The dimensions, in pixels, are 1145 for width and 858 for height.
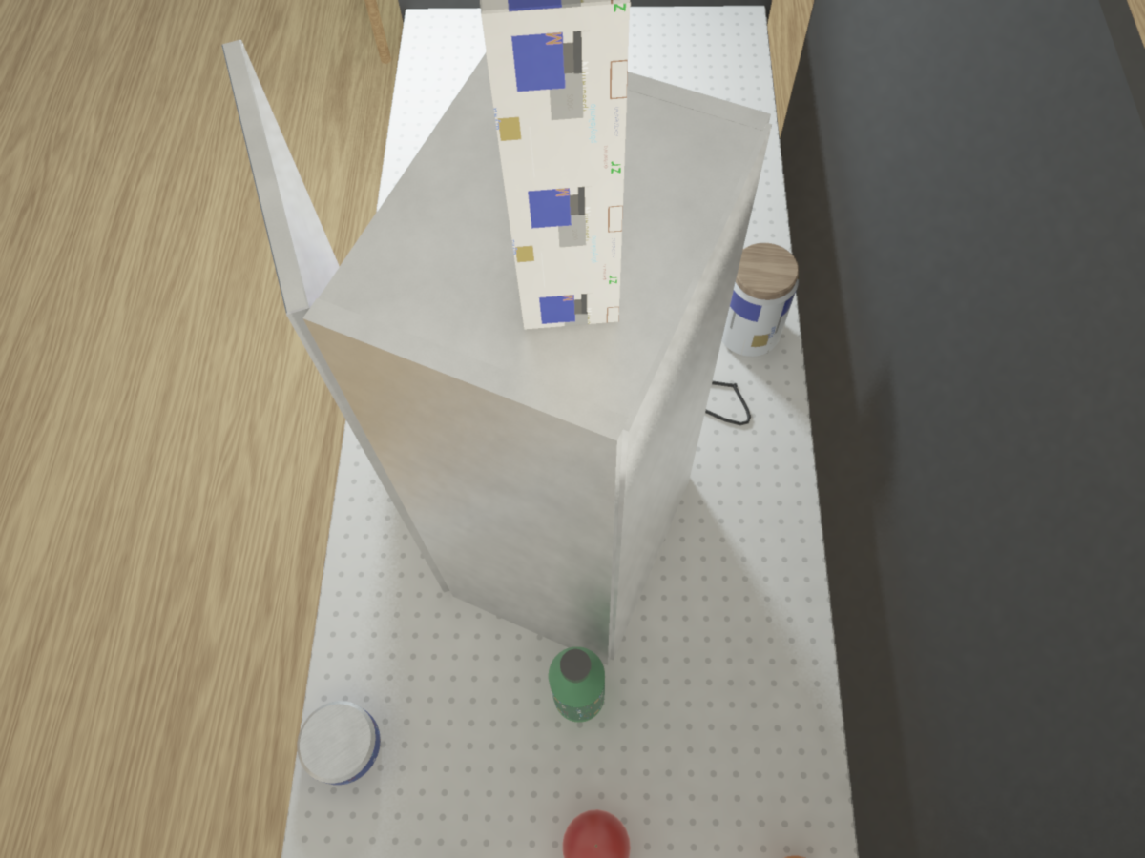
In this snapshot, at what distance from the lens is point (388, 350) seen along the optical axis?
0.515 metres

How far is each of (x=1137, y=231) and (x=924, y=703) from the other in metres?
0.581

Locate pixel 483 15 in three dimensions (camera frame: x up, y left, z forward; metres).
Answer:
(0.152, 0.033, 0.328)

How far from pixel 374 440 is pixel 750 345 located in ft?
2.103

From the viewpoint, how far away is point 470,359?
51.1 centimetres

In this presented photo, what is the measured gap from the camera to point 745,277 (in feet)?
3.555

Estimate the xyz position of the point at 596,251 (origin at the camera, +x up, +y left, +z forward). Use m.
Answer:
(0.091, -0.013, 0.458)

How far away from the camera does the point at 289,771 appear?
5.267 feet

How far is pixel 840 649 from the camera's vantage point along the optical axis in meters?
1.326

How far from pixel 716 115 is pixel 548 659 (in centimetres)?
66.0

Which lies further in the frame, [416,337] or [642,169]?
[642,169]

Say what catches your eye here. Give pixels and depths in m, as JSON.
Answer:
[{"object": "box", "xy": [562, 150], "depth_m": 0.392}, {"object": "bottle", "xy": [577, 684], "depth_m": 0.869}]

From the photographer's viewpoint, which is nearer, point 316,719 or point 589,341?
point 589,341

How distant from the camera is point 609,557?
67.2 centimetres

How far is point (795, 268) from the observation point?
1088 millimetres

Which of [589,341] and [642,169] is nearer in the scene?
[589,341]

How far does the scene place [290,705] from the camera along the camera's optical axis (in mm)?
1656

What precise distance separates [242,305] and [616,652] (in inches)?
55.66
